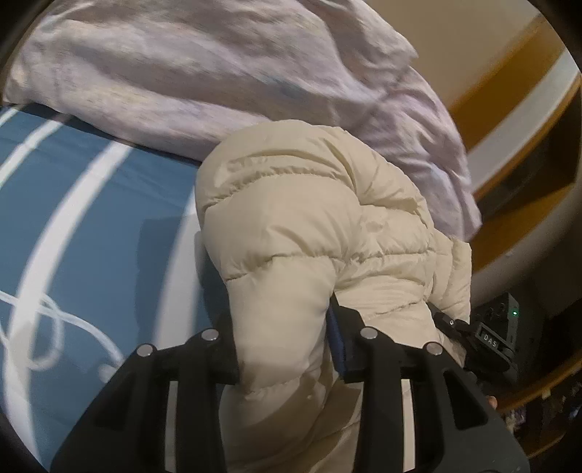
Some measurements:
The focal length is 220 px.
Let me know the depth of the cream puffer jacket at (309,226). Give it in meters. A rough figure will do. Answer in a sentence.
I'd estimate 0.10 m.

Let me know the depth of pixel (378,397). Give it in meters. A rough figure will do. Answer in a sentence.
I'd estimate 0.05 m.

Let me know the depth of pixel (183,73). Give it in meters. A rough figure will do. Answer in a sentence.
I'd estimate 0.19 m.

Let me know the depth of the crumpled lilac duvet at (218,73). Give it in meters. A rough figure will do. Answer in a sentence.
I'd estimate 0.20 m.

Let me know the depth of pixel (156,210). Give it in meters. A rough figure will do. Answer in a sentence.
I'd estimate 0.20 m.

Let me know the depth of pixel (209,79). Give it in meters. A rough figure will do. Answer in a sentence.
I'd estimate 0.20 m.

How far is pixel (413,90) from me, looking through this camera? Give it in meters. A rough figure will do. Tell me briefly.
Somewhere near 0.29 m.

